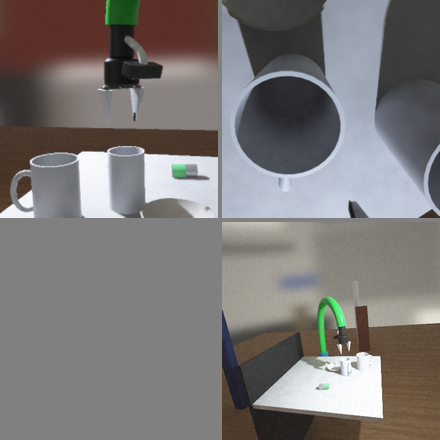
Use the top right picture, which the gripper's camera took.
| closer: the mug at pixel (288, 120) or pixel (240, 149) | pixel (240, 149) |
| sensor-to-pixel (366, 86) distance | 10.6 in |
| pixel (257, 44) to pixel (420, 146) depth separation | 2.3 in |
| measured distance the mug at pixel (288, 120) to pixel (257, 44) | 3.3 in |
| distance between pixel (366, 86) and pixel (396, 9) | 3.2 in |
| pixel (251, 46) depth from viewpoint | 9.5 in |
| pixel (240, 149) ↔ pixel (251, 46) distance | 5.1 in |
